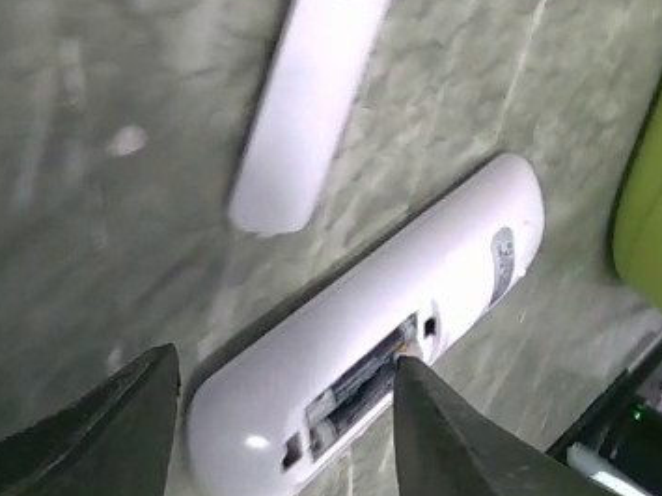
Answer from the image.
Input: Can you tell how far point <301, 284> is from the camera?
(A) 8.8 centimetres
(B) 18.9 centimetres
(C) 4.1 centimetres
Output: B
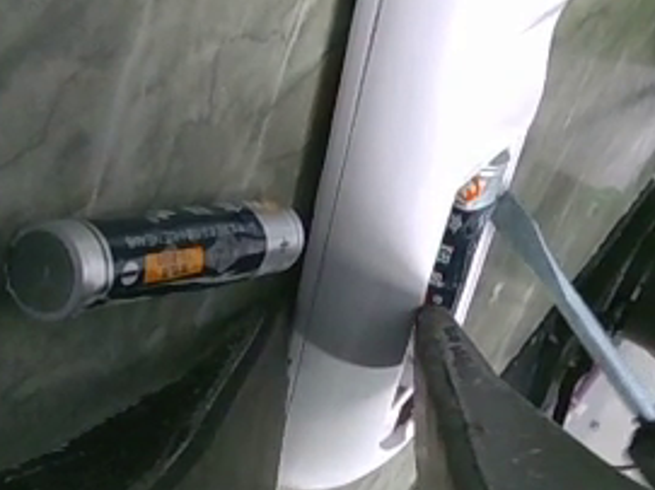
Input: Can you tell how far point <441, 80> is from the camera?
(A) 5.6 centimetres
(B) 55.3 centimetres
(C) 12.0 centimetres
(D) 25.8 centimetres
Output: C
